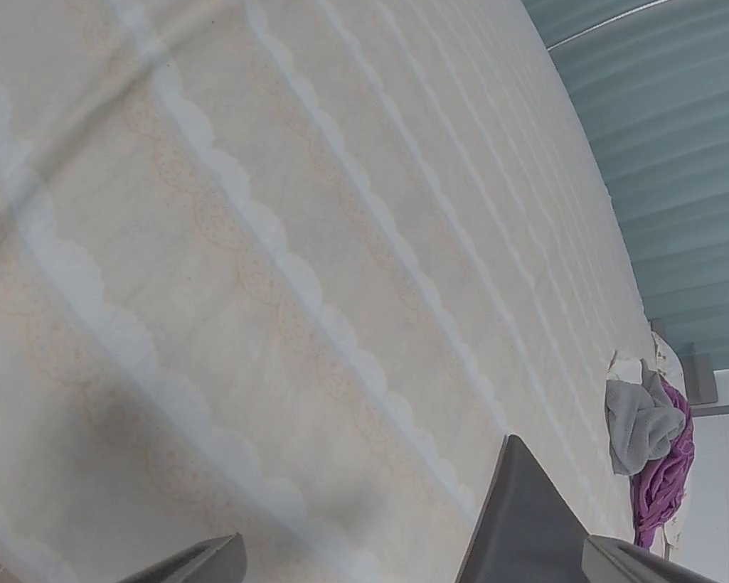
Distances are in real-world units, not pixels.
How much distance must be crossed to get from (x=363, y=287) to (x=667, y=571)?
17.3 cm

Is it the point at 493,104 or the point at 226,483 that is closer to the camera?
the point at 226,483

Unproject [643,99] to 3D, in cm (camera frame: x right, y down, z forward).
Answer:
(102.6, -80.2, 113.5)

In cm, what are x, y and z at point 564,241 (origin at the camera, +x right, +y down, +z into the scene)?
(28.8, -8.3, 49.8)

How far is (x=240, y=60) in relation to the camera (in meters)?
0.18

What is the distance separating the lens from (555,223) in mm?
481

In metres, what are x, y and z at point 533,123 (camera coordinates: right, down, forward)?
(0.262, -0.284, 0.550)

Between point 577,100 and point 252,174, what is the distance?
1602 millimetres

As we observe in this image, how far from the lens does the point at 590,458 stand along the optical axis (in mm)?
391

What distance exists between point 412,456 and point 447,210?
0.591ft

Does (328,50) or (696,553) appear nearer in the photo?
(328,50)

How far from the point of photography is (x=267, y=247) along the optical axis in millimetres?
163

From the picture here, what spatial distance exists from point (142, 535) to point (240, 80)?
0.20 metres

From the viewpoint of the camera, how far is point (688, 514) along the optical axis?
0.86 metres

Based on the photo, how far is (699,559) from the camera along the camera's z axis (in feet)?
2.31

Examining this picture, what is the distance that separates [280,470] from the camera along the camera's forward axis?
0.14m

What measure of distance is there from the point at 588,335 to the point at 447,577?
43.4cm

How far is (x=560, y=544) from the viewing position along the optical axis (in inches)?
10.12

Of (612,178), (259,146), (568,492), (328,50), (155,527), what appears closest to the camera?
(155,527)

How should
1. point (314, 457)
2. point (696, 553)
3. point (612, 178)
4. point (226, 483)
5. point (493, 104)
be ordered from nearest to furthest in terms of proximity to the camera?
point (226, 483), point (314, 457), point (493, 104), point (696, 553), point (612, 178)

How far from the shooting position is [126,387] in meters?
0.11

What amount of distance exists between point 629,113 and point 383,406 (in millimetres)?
1629

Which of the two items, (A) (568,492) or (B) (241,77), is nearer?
(B) (241,77)
